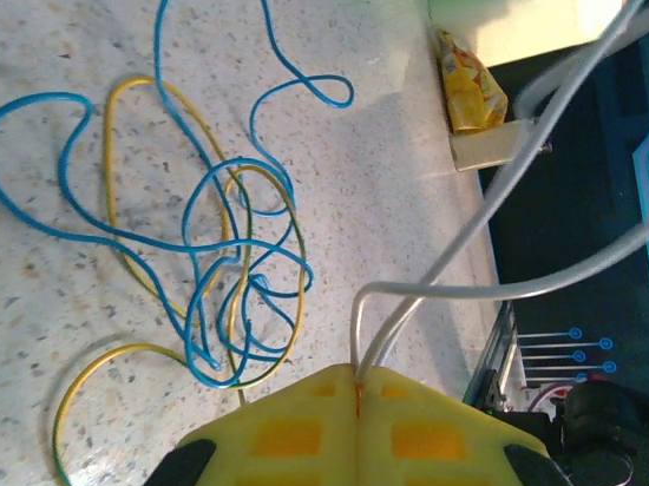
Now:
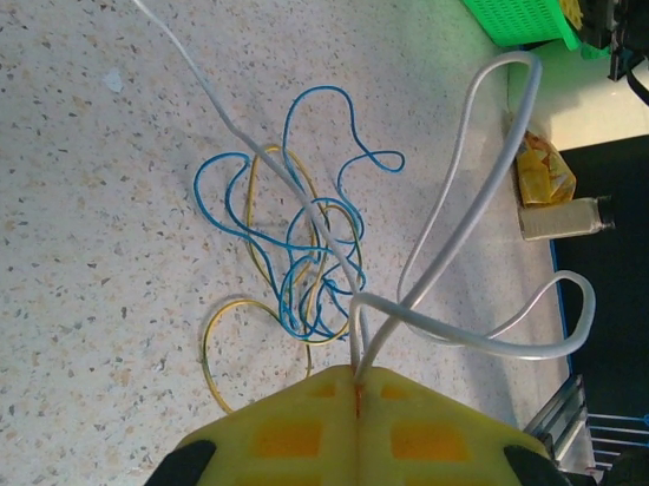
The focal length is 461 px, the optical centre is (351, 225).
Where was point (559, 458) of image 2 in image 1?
[502, 388]
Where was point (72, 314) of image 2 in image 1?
out of view
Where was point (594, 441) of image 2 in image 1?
[524, 360]
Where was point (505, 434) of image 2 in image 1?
on the gripper
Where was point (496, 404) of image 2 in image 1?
[449, 358]
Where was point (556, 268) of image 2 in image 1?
[483, 196]
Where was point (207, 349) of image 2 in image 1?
[61, 451]
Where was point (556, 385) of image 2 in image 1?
[493, 316]
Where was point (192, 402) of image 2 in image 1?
out of view
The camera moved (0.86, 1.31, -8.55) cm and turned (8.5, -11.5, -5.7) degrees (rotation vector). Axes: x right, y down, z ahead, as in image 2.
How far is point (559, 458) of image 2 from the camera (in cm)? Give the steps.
In image 1: (502, 388)
Lens distortion: small
With the camera's turn undone = (502, 388) rotated by (-8.5, 11.5, 5.7) degrees = (605, 512)
Disparity in y = 512 - 458 = 54 px
Pixels from centre = 512 - 225 = 287 px
Depth = (focal length · move down - pixels from centre · move ahead) / disparity = (461 · 1.31 - 287 · (-8.55)) / 54 = (603.91 - (-2453.85)) / 54 = 3057.76 / 54 = 56.6 cm
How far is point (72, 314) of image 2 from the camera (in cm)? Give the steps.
In image 1: out of view, so can't triangulate
Estimated depth ≈ 16.4 cm
